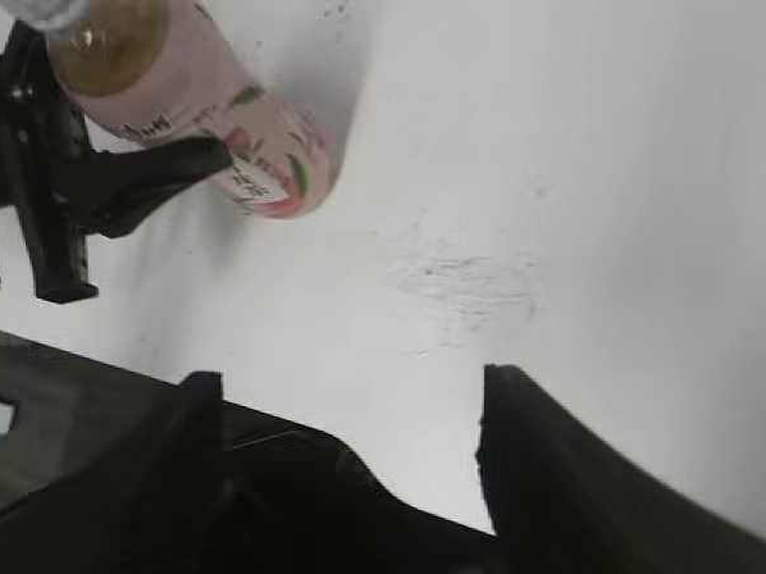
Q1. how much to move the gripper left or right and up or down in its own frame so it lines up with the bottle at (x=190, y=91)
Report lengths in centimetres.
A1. Go 6.0 cm to the left and 3.9 cm up.

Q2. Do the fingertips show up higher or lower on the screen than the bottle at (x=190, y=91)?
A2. The fingertips are lower in the photo.

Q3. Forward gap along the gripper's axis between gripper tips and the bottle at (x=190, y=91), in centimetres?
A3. Around 15.7 cm to go.

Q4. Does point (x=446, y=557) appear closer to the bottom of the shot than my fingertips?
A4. Yes.

